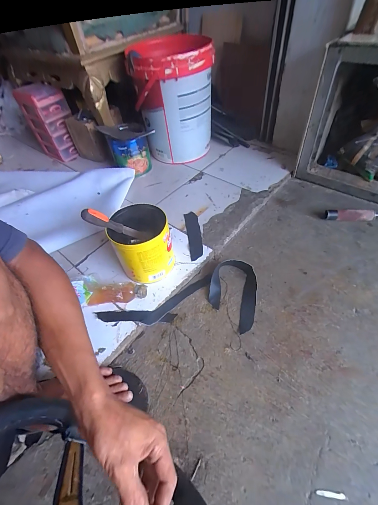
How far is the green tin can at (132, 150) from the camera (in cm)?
98.3
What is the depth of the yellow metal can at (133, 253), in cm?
64.7
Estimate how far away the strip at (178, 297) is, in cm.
63.9
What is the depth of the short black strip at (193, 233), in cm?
76.4
